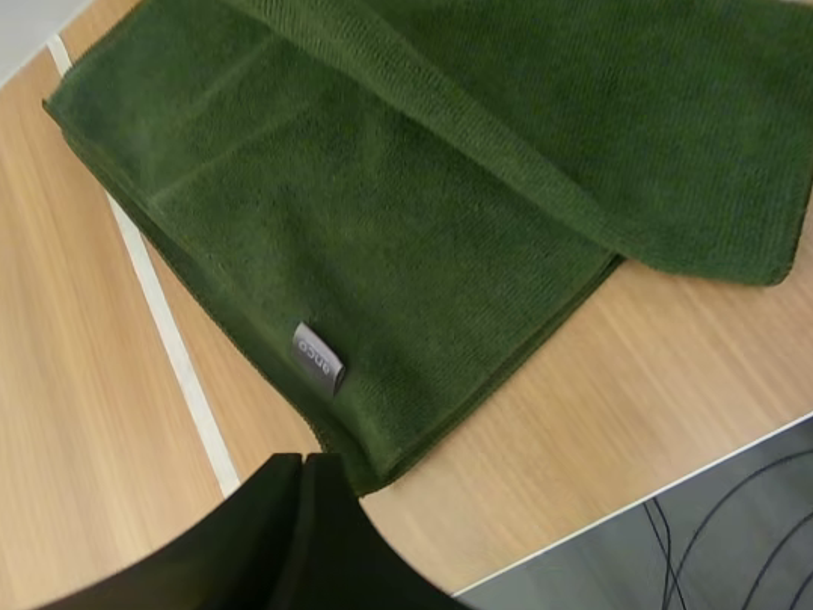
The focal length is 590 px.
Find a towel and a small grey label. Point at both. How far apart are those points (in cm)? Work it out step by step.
Towel: pixel (403, 197), depth ≈ 28.6 cm
Small grey label: pixel (320, 358), depth ≈ 28.5 cm
Offset in the image plane ≈ 8.8 cm
Depth offset = 28.6 - 28.5 = 0.1 cm
Distance = √(offset in the image plane² + depth offset²) = √(8.8² + 0.1²) = 8.8 cm
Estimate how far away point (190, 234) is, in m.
0.33
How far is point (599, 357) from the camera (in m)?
0.25
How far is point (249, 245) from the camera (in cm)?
31.4
